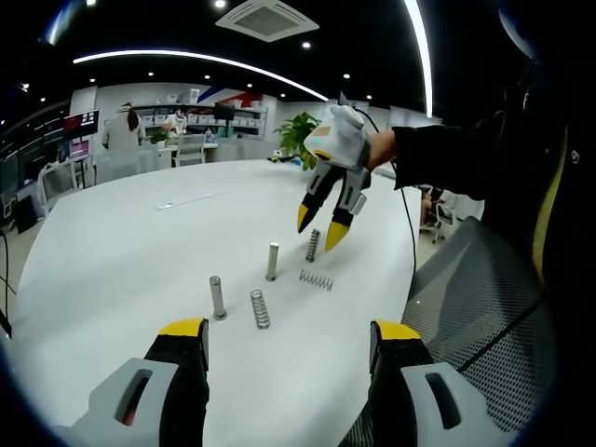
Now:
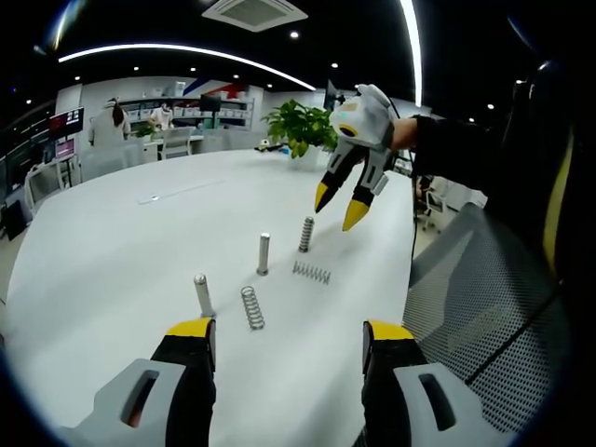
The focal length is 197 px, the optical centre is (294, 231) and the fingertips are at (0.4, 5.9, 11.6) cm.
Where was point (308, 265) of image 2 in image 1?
[313, 274]
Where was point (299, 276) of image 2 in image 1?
[304, 283]
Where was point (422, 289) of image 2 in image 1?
[421, 299]
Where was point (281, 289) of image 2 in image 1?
[288, 294]
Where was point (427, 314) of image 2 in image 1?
[423, 322]
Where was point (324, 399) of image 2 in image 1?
[328, 398]
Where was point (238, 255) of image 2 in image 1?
[248, 261]
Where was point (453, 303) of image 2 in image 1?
[448, 312]
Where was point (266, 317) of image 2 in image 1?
[272, 318]
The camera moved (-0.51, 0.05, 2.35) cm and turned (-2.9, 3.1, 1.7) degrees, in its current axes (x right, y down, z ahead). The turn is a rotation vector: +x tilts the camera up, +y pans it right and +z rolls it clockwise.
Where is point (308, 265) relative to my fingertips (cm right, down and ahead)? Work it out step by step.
Same point in image 1: (313, 274)
Lens distortion: small
With the camera's turn undone = (313, 274) rotated by (2.9, -3.1, -1.7) degrees = (303, 263)
Disparity in x = 303 − 308 = -5 px, too small to triangulate
Depth by eye ≈ 28.5 cm
Right of the camera ≈ 2.1 cm
Down from the camera ≈ 5.1 cm
From the fingertips = (right, down, depth) − fingertips = (2.1, 5.1, 28.5) − (0.4, 5.9, 11.6) = (1.7, -0.8, 16.9) cm
If I closed now, would that point be between the fingertips? no
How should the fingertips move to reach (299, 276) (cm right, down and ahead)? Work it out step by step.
Same point in image 1: (304, 283)
Lens distortion: small
With the camera's turn undone = (304, 283) rotated by (2.9, -3.1, -1.7) degrees = (295, 272)
Disparity in x = 295 − 299 = -4 px, too small to triangulate
Depth by eye ≈ 26.4 cm
Right of the camera = (x − centre x) × depth / focal length = (299 − 294) × 26.4 / 197 = 0.7 cm
Down from the camera = (y − centre y) × depth / focal length = (276 − 231) × 26.4 / 197 = 6.0 cm
From the fingertips = (right, down, depth) − fingertips = (0.7, 6.0, 26.4) − (0.4, 5.9, 11.6) = (0.3, 0.1, 14.8) cm
If I closed now, would that point be between the fingertips? no
